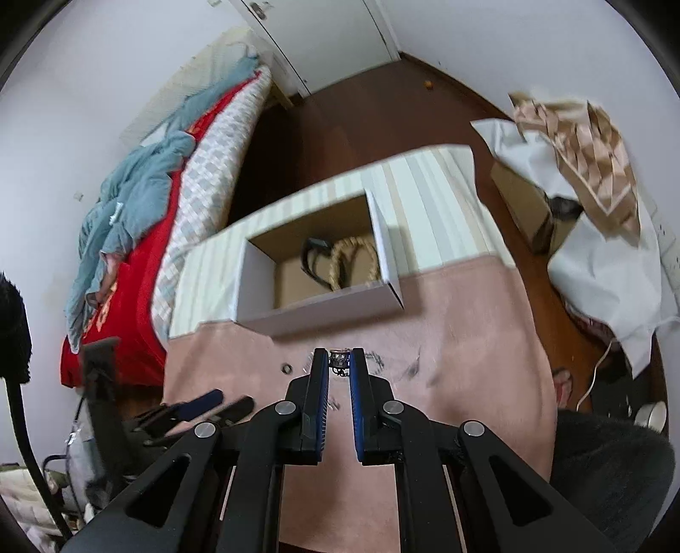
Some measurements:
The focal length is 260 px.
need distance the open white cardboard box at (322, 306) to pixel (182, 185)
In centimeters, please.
Roughly 73.7 centimeters.
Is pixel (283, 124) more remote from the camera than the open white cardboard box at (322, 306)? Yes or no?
Yes.
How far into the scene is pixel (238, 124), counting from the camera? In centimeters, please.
Roughly 89.7 centimeters.
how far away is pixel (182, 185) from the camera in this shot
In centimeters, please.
Roughly 68.8 centimeters.
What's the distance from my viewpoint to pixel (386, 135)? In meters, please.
Roughly 1.121 meters.
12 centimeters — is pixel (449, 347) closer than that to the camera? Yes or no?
No.
